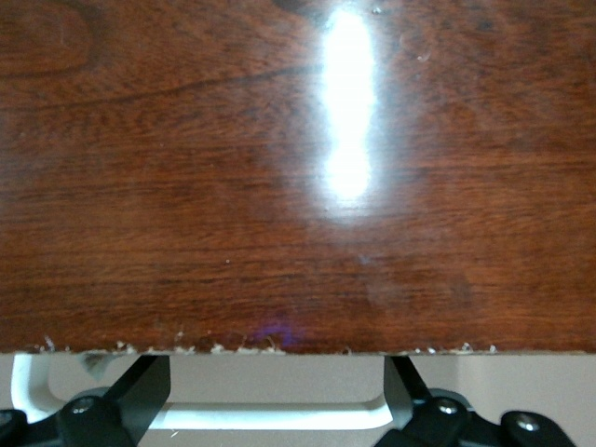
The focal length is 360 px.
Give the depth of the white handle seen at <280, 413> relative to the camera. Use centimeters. 14.8 centimeters.
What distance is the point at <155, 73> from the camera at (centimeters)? 11.9 centimeters.
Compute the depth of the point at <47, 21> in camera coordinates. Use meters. 0.123 meters.
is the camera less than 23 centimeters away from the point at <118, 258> Yes.
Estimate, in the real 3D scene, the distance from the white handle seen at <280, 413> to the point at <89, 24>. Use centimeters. 16.2 centimeters.
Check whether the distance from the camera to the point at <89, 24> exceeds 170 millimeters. No.
